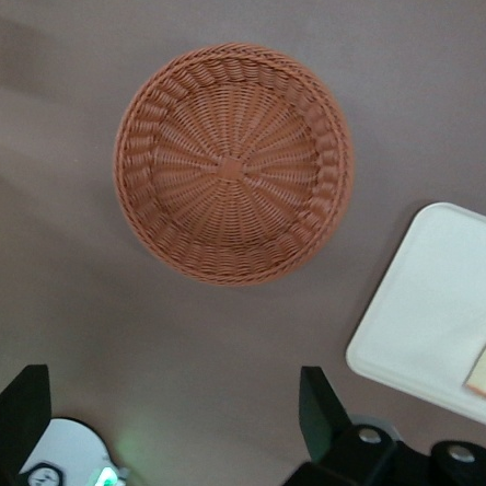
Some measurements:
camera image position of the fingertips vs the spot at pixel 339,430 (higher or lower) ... higher
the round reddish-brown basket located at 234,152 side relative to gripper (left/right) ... right
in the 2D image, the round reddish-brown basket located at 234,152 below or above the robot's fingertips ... above
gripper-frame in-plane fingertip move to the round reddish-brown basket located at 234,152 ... right: 4.7cm, up: 9.4cm
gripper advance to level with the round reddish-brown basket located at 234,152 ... 40.9cm
